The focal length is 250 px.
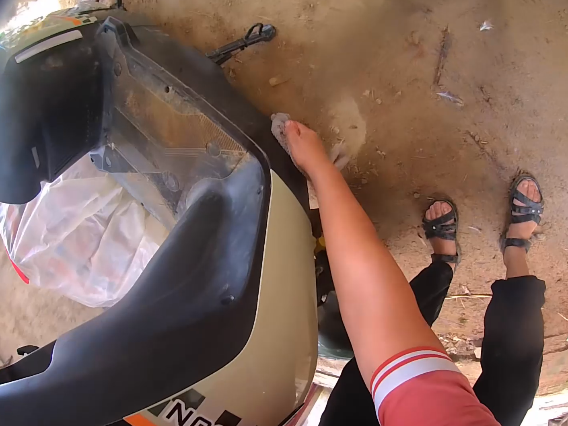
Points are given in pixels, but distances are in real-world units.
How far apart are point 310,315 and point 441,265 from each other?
1.275 feet

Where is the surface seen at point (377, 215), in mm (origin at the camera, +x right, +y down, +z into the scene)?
(269, 6, 676)

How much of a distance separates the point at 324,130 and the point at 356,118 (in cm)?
9.3

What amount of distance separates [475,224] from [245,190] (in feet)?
1.835

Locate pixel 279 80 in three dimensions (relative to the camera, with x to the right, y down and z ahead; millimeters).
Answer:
(-17, -333, 557)

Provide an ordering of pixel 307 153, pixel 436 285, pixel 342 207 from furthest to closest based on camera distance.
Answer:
pixel 436 285
pixel 307 153
pixel 342 207

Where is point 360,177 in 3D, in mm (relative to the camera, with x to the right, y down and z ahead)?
(198, -94, 619)

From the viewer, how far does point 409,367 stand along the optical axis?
0.156m

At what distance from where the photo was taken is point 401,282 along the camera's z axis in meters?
0.226

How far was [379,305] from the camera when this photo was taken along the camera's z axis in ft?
0.710

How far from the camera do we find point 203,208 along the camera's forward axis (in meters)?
0.409

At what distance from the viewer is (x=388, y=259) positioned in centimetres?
24.3

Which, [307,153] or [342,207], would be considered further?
[307,153]

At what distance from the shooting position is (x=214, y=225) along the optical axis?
14.97 inches

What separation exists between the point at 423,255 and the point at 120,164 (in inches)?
35.88

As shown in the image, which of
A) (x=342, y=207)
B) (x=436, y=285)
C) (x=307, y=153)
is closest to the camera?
(x=342, y=207)

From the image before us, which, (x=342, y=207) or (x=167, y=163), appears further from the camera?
(x=167, y=163)

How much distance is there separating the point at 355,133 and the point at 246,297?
1.511 feet

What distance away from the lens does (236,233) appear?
1.117ft

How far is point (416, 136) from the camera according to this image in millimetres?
464

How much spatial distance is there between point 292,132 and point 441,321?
952 millimetres

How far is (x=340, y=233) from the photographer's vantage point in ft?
0.972
